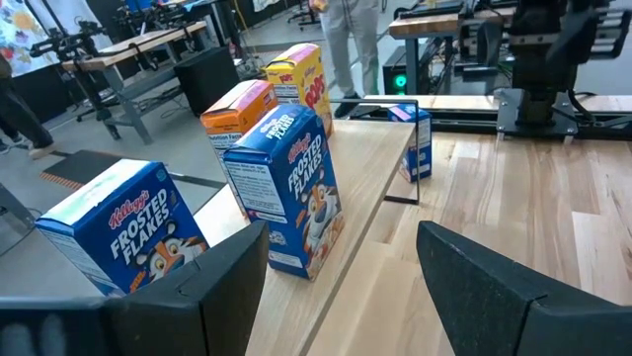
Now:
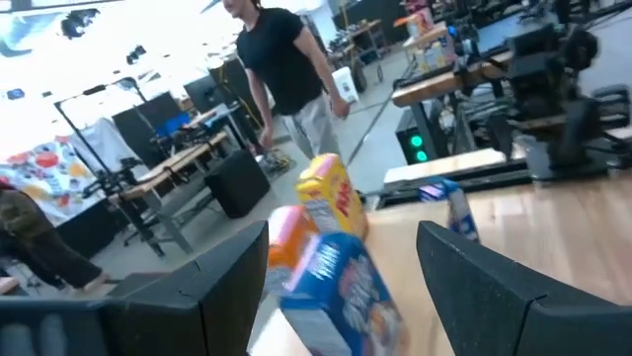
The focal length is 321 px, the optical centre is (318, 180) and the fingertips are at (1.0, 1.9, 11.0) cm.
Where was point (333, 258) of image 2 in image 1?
[288, 124]
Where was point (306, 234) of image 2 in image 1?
[266, 110]
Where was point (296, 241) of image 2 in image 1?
[254, 114]
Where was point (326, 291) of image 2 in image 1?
[273, 148]
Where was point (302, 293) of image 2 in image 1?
[249, 149]
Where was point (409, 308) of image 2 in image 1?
[349, 203]
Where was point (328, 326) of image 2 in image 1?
[268, 184]
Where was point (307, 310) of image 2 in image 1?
[250, 163]
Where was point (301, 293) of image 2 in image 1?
[248, 149]
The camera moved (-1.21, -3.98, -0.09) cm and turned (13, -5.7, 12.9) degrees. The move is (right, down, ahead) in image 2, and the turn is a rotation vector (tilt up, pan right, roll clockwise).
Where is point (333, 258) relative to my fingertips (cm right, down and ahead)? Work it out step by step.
In image 1: (288, 124)
Lens distortion: small
With the camera's turn undone = (288, 124) rotated by (-13, 5.7, -12.9) degrees = (317, 201)
Disparity in y = 201 - 258 = -57 px
Pixels from centre = 201 - 180 = 21 px
Depth = (focal length × move down - pixels from centre × move ahead) / disparity = (321 × (-3.98) - 21 × (-0.09)) / (-57) = (-1277.58 - (-1.89)) / (-57) = -1275.69 / (-57) = 22.4 cm
Right of the camera = (x - centre x) × depth / focal length = (333 - 318) × 22.4 / 321 = 1.0 cm
Down from the camera = (y - centre y) × depth / focal length = (258 - 180) × 22.4 / 321 = 5.4 cm
Offset = (right, down, depth) - fingertips = (1.0, 5.4, 22.4) - (1.0, 1.9, 11.0) = (0.0, 3.5, 11.4) cm
Would closing now pinch that exact spot? no
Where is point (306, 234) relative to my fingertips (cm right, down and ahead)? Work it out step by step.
In image 1: (266, 110)
Lens distortion: small
With the camera's turn undone = (266, 110) rotated by (-13, 5.7, -12.9) degrees = (293, 193)
Disparity in y = 193 - 234 = -41 px
Pixels from centre = 193 - 180 = 13 px
Depth = (focal length × move down - pixels from centre × move ahead) / disparity = (321 × (-3.98) - 13 × (-0.09)) / (-41) = (-1277.58 - (-1.17)) / (-41) = -1276.41 / (-41) = 31.1 cm
Right of the camera = (x - centre x) × depth / focal length = (306 - 318) × 31.1 / 321 = -1.2 cm
Down from the camera = (y - centre y) × depth / focal length = (234 - 180) × 31.1 / 321 = 5.2 cm
Offset = (right, down, depth) - fingertips = (-1.2, 5.2, 31.1) - (1.0, 1.9, 11.0) = (-2.2, 3.3, 20.1) cm
Would closing now pinch that exact spot? no
